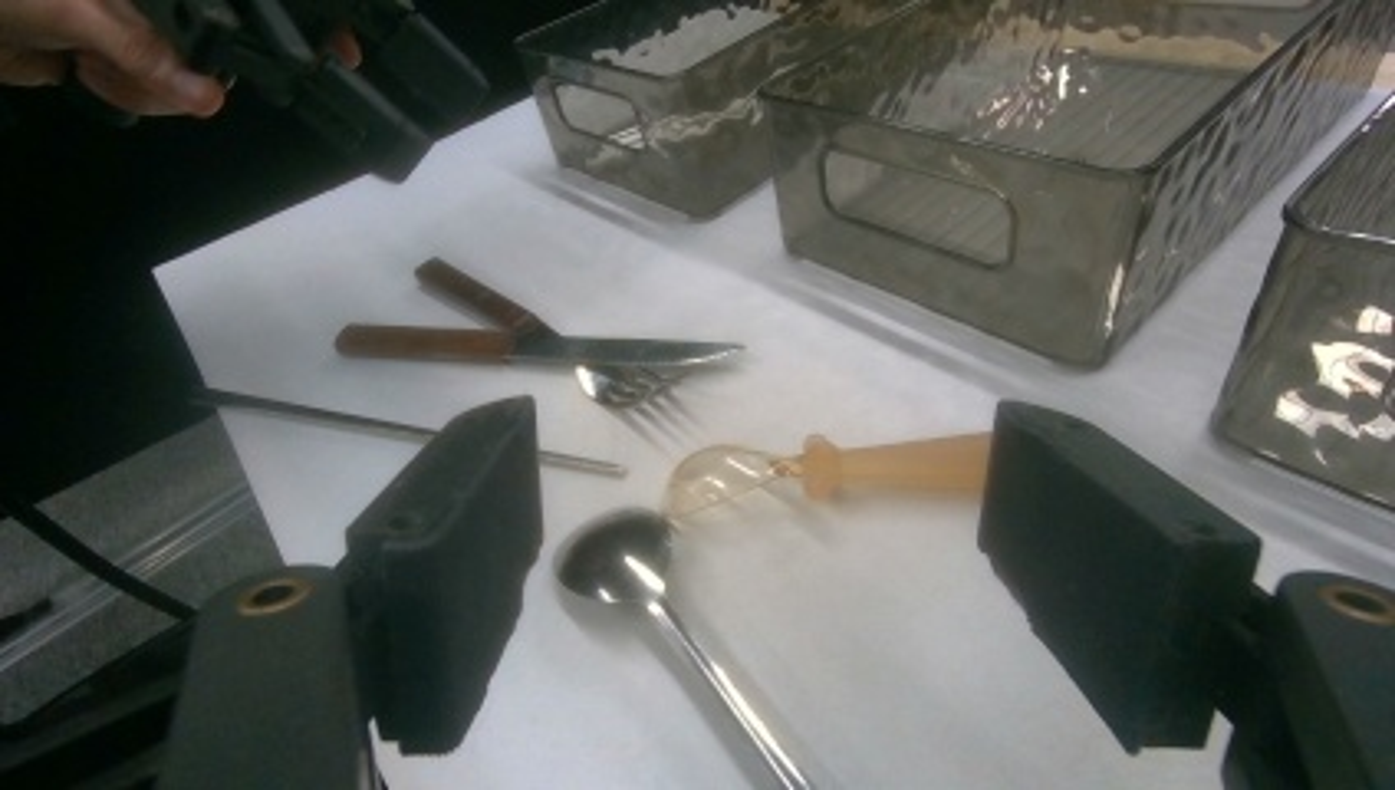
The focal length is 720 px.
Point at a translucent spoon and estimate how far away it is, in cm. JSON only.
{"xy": [936, 465], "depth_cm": 21.8}
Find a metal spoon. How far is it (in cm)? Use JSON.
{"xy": [616, 551], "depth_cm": 21.9}
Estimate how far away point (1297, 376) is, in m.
0.187
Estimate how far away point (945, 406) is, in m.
0.250
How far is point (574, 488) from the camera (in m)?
0.257
